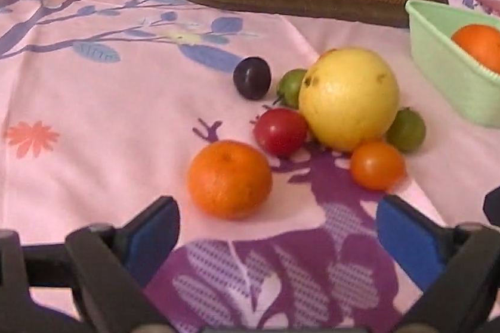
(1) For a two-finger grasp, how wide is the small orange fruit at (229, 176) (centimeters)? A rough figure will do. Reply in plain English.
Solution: The width across the small orange fruit at (229, 176) works out to 4 cm.
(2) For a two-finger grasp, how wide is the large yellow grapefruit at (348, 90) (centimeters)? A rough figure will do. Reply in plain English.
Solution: The width across the large yellow grapefruit at (348, 90) works out to 6 cm.
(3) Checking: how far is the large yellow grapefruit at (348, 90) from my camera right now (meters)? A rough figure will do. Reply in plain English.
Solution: The distance between the lens and the large yellow grapefruit at (348, 90) is 0.25 m.
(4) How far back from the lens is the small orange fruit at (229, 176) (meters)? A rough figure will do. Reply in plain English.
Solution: Looking through the camera, the small orange fruit at (229, 176) is about 0.20 m away.
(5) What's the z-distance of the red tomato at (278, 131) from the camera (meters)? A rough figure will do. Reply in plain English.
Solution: Relative to the camera, the red tomato at (278, 131) sits at a depth of 0.25 m.
